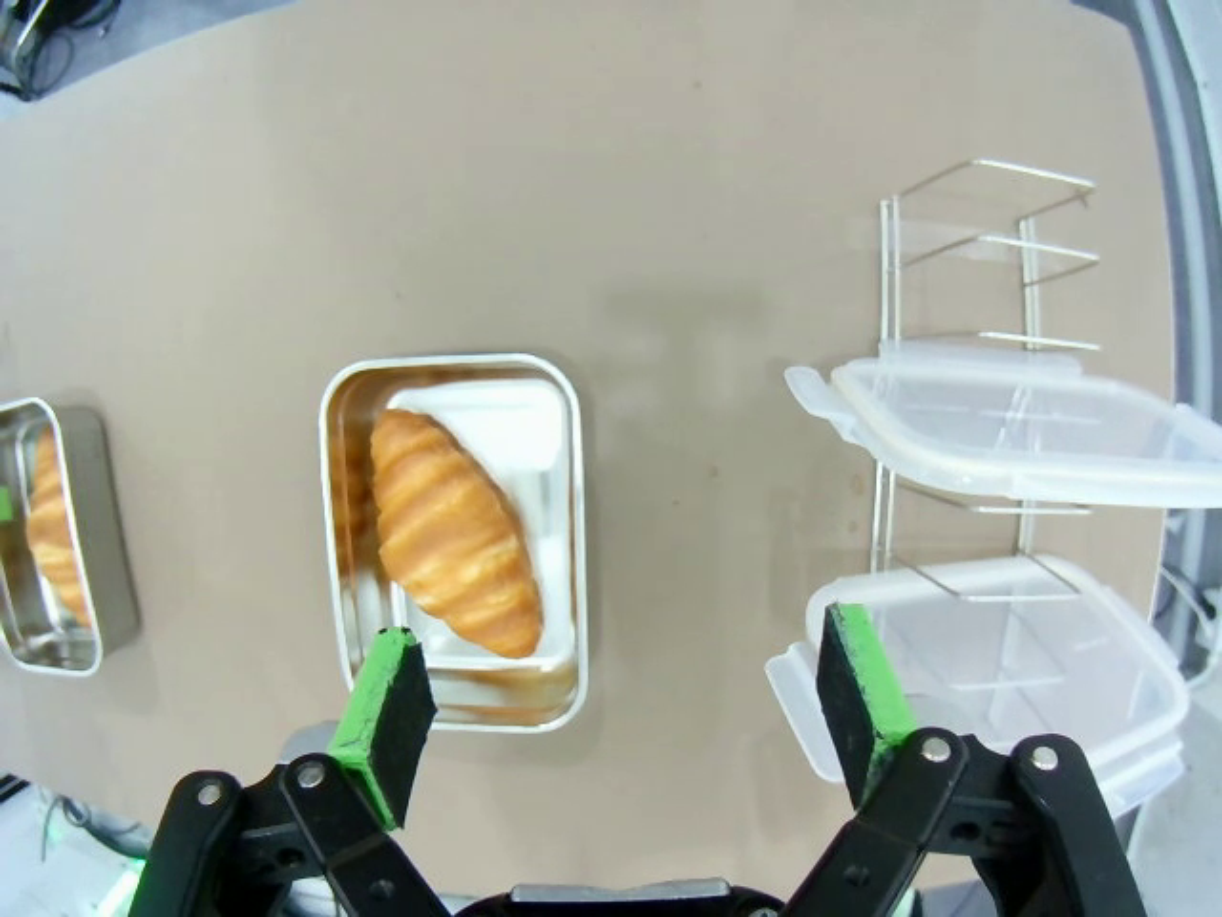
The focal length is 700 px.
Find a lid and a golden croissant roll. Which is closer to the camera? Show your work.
Lid: at (965, 440), depth ≈ 21.0 cm
Golden croissant roll: at (451, 539), depth ≈ 32.9 cm
Depths: 21.0 < 32.9
Closer to the camera: lid
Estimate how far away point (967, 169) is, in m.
0.328
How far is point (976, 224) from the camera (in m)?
0.332
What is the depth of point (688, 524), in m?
0.366
